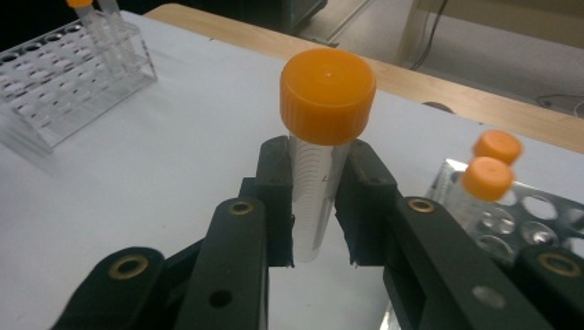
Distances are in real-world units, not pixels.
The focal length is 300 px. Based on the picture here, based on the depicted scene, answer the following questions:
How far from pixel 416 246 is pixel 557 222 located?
0.191m

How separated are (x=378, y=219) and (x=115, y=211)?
270 millimetres

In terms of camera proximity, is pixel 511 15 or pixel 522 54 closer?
pixel 511 15

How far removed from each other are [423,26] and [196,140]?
1.533 m

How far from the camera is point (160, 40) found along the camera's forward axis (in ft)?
1.532

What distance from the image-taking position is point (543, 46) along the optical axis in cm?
180.8

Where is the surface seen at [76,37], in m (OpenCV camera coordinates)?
(-0.245, -0.145, 0.338)

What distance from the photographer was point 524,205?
19.4 cm

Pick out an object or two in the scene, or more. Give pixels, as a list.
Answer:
- orange cap (324, 138)

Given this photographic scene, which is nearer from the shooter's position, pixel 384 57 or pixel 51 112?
pixel 51 112

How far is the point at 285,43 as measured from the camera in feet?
1.657

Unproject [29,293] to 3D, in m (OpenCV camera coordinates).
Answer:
(-0.200, 0.098, 0.227)

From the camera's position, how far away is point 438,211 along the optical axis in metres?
0.073

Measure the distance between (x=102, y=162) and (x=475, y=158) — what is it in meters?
0.330

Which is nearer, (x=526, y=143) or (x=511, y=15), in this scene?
(x=526, y=143)

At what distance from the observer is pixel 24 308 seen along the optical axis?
8.67 inches

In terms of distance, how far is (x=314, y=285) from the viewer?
23.5 cm

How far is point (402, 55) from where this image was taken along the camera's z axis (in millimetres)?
1567
